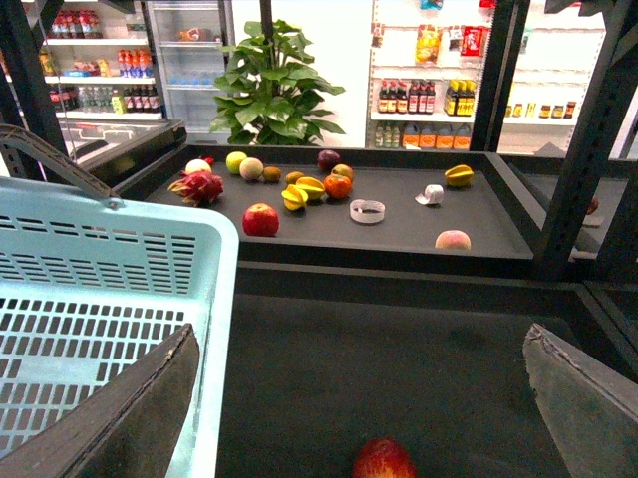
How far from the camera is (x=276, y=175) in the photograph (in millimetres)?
1415

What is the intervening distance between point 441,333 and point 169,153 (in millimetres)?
1196

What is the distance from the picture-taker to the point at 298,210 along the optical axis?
1.216 meters

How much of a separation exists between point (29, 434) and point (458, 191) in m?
1.266

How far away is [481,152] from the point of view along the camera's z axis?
1517mm

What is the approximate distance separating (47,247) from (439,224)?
954 mm

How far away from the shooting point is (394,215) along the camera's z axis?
118.7 cm

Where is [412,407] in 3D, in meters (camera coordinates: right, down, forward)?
(0.144, 0.256, 0.616)

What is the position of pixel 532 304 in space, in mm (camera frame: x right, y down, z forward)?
(428, 121, 790)

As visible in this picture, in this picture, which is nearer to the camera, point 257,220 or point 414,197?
point 257,220

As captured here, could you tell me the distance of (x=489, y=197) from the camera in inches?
51.17

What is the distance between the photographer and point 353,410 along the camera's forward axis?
61.3cm

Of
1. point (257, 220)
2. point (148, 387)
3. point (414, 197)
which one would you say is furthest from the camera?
point (414, 197)

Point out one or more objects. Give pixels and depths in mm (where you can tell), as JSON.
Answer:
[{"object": "red apple", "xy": [259, 219], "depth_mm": 1027}, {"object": "bright-yellow oval fruit", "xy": [308, 186], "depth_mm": 1243}, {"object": "tape ring", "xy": [367, 211]}, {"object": "star fruit", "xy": [460, 175], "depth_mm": 1362}, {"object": "basket", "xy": [100, 300], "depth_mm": 502}]

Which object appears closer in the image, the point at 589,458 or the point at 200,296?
the point at 589,458

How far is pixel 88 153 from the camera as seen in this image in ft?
4.138

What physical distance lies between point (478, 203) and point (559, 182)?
518mm

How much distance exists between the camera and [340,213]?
1.202 m
